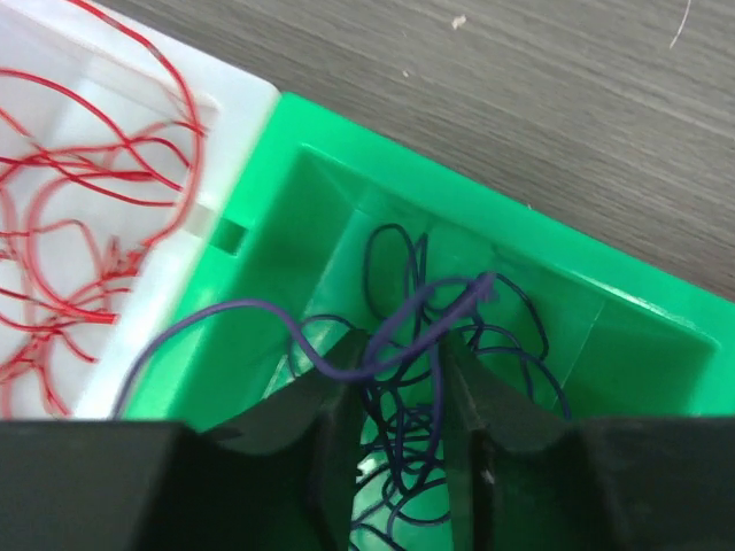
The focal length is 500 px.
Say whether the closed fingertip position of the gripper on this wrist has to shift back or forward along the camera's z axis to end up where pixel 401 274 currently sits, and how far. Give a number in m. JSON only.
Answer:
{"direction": "forward", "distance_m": 0.034}

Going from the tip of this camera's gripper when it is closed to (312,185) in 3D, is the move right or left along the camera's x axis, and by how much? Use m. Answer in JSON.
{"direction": "left", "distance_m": 0.023}

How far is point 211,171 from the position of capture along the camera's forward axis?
114mm

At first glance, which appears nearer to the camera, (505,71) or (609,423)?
(609,423)

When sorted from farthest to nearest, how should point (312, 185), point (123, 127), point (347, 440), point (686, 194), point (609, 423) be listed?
point (123, 127), point (686, 194), point (312, 185), point (347, 440), point (609, 423)

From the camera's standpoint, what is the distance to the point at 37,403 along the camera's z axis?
0.201 metres

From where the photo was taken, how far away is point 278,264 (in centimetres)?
13.5

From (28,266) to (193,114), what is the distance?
12.7cm

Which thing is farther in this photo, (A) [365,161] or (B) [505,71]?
(B) [505,71]

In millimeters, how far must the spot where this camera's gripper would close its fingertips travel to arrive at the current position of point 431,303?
31

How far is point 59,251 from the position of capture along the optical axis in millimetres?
198

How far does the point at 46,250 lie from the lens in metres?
0.198

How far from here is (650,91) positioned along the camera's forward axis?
0.176 m

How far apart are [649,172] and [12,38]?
0.832ft

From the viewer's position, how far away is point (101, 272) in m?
0.196

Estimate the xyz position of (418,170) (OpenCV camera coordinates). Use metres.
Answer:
(0.011, -0.023, 0.108)

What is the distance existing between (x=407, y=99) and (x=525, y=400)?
134mm

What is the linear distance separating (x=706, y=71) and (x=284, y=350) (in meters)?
0.187

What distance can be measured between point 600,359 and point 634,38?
0.120m

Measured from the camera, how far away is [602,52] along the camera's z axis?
0.179 m

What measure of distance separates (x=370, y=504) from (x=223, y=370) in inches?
3.38

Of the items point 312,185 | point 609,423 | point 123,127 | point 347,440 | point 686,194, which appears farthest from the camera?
point 123,127

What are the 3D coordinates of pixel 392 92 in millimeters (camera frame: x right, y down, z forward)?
(10, -70, 189)

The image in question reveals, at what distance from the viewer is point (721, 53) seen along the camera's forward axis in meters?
0.173

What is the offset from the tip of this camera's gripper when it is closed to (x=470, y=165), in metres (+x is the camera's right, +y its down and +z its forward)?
(0.029, -0.061, 0.036)

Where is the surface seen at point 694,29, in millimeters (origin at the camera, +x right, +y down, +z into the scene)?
(122, -92, 175)
